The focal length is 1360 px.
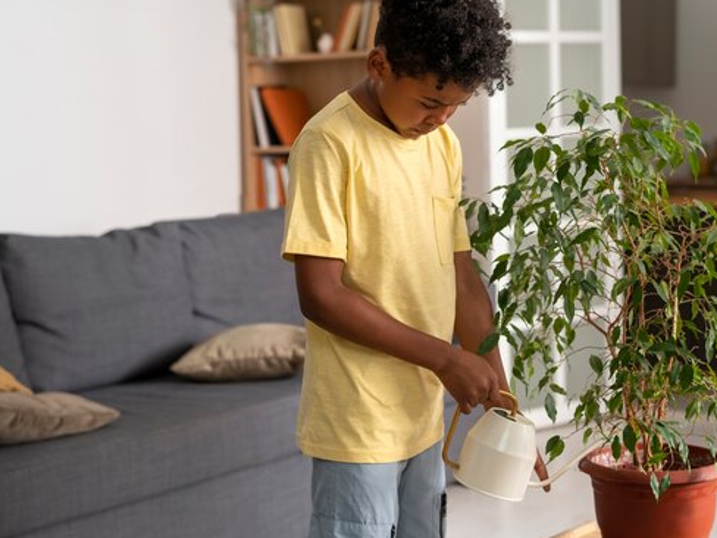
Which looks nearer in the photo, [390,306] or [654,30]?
[390,306]

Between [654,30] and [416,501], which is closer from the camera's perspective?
[416,501]

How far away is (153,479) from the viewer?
2.97 m

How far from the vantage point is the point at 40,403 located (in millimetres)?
2924

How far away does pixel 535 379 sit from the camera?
4359 mm

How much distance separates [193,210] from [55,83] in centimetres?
80

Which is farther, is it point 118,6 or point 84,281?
point 118,6

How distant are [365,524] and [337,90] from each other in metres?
3.92

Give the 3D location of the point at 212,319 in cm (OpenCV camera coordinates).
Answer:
(-42, 15, 394)

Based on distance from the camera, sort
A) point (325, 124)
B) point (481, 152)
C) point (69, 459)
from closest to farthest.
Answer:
1. point (325, 124)
2. point (69, 459)
3. point (481, 152)

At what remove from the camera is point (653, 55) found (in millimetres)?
7671

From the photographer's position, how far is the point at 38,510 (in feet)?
8.97

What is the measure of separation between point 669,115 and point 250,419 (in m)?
1.54

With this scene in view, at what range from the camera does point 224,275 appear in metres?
4.00

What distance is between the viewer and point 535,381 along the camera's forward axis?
435 cm

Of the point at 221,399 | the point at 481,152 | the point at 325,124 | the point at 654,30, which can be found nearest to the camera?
the point at 325,124

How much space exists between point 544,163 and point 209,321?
7.06 ft

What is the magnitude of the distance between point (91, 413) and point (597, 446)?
1.29 m

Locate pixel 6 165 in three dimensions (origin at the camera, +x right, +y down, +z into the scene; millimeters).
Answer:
(-1072, -316, 4167)

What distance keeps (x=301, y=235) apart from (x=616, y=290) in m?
0.50

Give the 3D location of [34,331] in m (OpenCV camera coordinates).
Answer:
(-0.83, 0.16, 3.50)

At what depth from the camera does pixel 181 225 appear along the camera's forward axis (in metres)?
4.04

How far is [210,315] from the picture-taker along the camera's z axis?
3.94m
